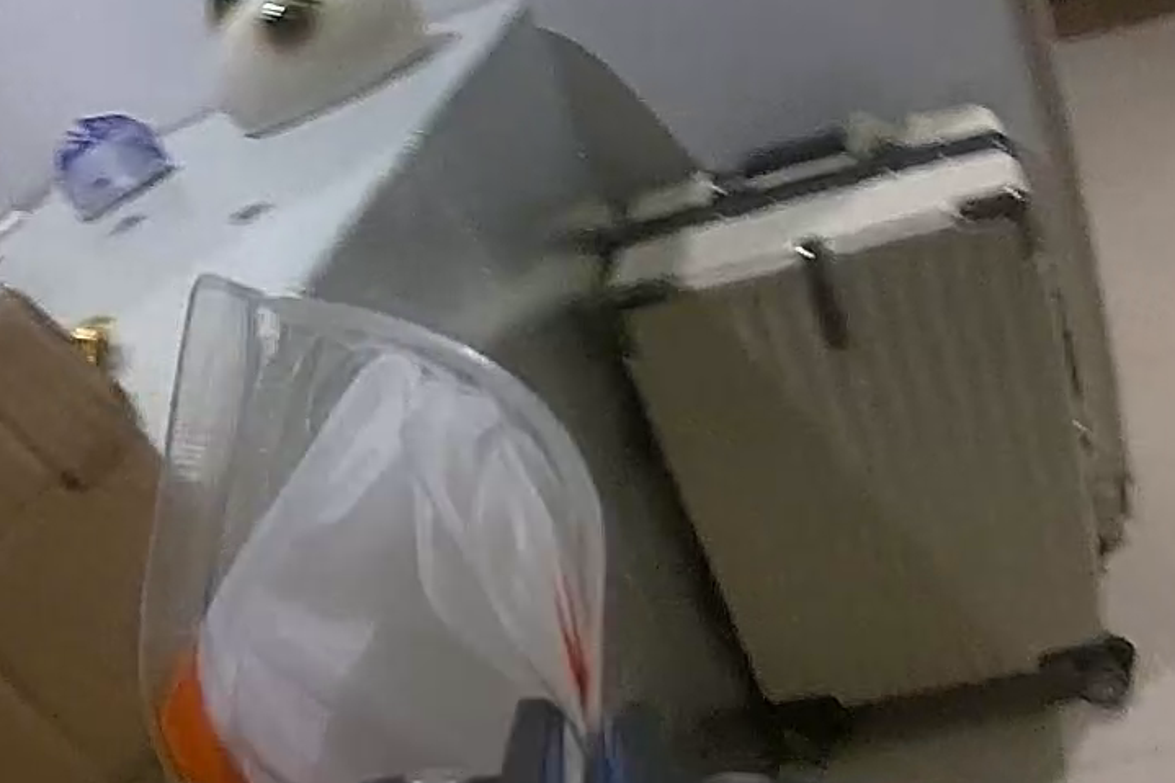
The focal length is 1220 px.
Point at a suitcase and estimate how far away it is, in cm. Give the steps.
Position in the image: (871, 437)
Edge pixels: (670, 481), (1071, 370)
Apparent size = √((1071 - 670)² + (481 - 370)²) = 416 px
Actual size ≈ 34.2 cm
Depth = focal length × actual size / apparent size = 1220 × 34.2 / 416 = 100.3 cm
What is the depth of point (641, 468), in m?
0.986
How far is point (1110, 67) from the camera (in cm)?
232.7
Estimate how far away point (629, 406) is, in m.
0.995
